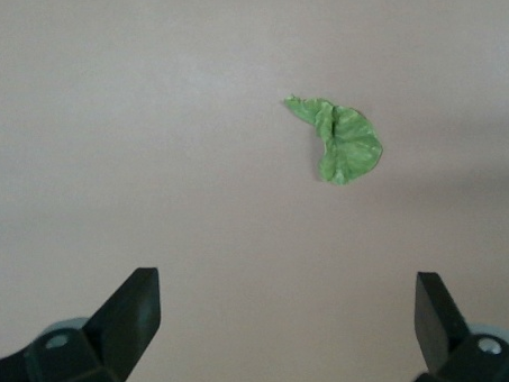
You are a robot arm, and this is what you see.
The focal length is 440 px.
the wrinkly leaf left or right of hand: right
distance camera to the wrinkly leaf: 23.4 inches
